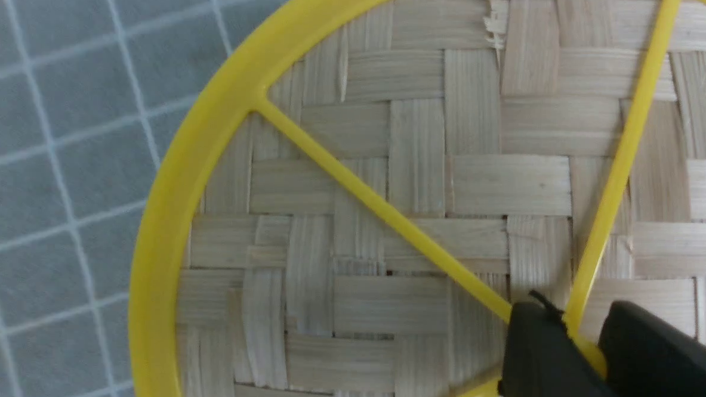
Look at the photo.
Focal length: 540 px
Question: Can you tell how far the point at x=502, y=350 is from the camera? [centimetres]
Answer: 12.8 cm

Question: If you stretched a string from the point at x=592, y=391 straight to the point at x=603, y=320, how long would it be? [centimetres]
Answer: 3.2 cm

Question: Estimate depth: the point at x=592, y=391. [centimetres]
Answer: 8.4 cm

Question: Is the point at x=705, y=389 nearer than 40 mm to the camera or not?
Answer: No

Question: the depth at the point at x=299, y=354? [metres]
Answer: 0.135 m

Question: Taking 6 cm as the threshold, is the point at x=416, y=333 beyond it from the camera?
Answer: Yes

